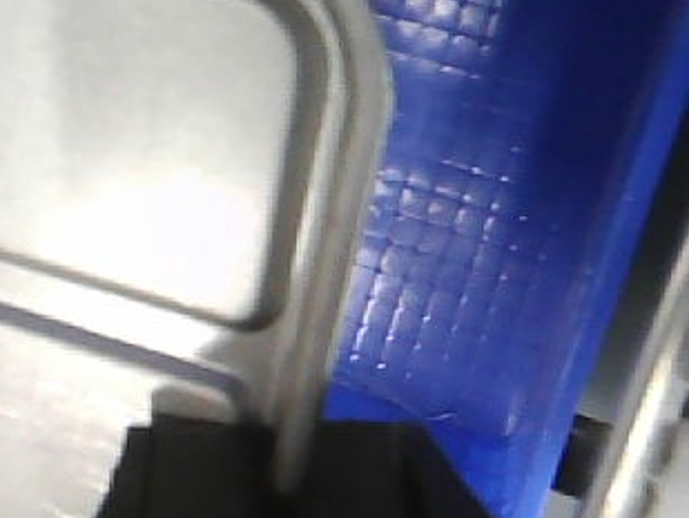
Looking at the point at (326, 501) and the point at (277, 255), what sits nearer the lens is the point at (326, 501).
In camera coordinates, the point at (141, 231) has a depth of 125 millimetres.
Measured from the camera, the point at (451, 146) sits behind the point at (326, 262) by 632 millimetres.
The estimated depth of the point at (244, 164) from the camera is 122 millimetres.
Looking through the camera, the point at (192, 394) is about 124 millimetres away.
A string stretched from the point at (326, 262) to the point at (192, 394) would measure 21 millimetres.
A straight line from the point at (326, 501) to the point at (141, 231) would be 41 millimetres long.
